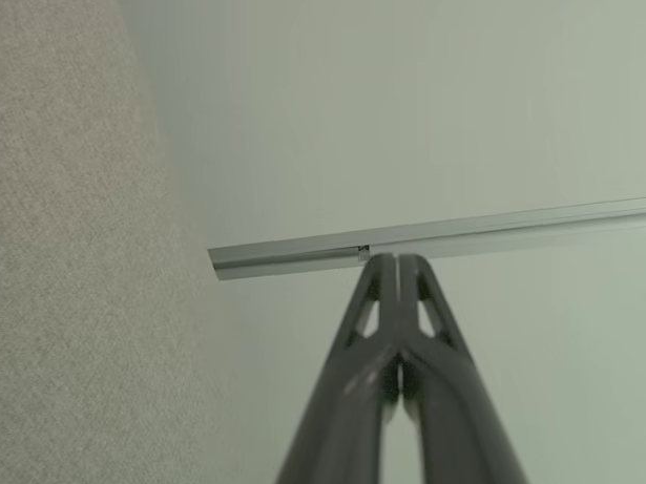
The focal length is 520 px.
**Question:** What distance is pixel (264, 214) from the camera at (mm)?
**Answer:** ~783 millimeters

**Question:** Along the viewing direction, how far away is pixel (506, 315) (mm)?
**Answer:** ~835 millimeters

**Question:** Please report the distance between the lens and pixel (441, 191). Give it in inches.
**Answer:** ~28.8 inches

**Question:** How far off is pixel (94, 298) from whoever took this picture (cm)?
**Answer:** ~28.5 centimeters

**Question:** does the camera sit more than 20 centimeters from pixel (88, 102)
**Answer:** yes

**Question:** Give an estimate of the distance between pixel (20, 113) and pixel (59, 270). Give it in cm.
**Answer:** ~7.3 centimeters

